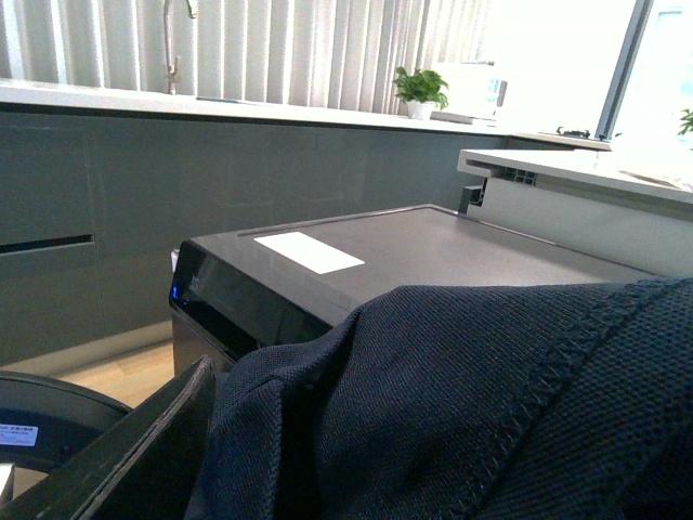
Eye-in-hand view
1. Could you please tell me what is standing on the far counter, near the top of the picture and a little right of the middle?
A potted green plant
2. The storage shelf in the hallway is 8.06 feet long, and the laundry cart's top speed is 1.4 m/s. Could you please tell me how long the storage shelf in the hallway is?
8.06 feet
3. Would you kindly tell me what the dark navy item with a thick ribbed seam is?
A piece of dark fabric, likely clothing
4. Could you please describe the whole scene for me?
This looks like an indoor kitchen area with glossy grey cabinets, a long pale countertop and white vertical blinds or curtains behind it. A large dark appliance-like box with a white rectangle on top sits in the middle, and dark navy fabric fills much of the foreground. The view appears tilted, and bright light comes in at the upper right.
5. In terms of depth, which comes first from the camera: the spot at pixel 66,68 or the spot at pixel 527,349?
the spot at pixel 527,349
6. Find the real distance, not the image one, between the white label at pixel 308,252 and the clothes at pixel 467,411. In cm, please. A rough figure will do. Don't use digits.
forty-six centimetres
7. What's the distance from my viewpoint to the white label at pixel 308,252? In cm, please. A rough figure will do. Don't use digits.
fifty-two centimetres
